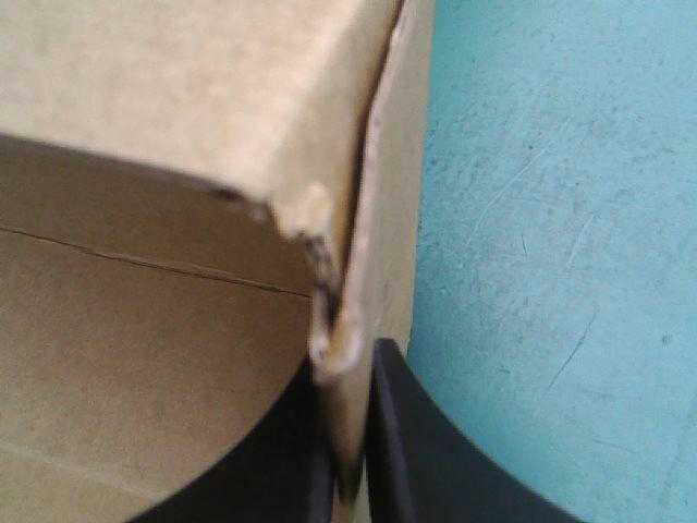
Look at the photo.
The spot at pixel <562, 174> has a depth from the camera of 11.3 in.
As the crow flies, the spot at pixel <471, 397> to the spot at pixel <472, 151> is 5.2 in.
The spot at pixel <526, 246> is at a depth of 11.0 in.
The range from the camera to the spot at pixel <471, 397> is 10.4 in.
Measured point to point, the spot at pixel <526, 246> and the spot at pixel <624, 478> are 4.5 in apart.
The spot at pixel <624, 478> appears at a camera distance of 9.5 in.
